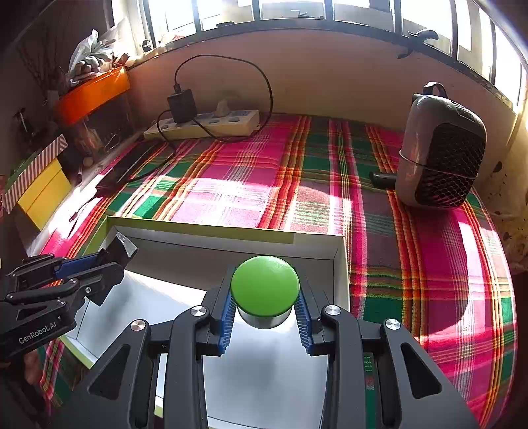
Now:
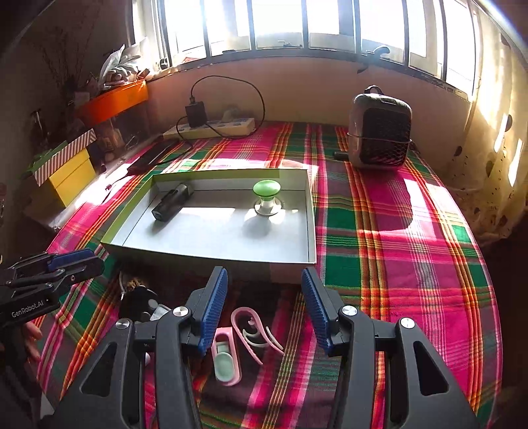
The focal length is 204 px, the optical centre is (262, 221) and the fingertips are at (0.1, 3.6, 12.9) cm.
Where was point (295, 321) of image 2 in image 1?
out of view
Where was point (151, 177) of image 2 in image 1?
[107, 218]
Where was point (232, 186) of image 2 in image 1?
[213, 244]
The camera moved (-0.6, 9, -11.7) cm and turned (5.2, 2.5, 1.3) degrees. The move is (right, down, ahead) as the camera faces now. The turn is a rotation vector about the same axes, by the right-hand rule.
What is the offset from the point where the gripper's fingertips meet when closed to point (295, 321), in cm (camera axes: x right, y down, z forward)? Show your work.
Same point in image 1: out of view, so can't triangulate
Estimated depth ≈ 15.7 cm
Right of the camera ≈ 2.8 cm
Down from the camera ≈ 8.6 cm
Offset = (right, down, depth) − fingertips = (2.8, 8.6, 15.7) − (0.1, 3.6, 12.9) = (2.7, 5.0, 2.8) cm
Between the fingers? no
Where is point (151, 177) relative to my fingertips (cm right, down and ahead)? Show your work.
Same point in image 1: (107, 218)
Lens distortion: too large to triangulate
Estimated depth ≈ 28.9 cm
Right of the camera ≈ -17.9 cm
Down from the camera ≈ -7.1 cm
Offset = (right, down, depth) − fingertips = (-17.9, -7.1, 28.9) − (0.1, 3.6, 12.9) = (-18.0, -10.7, 16.0) cm
Between the fingers? no
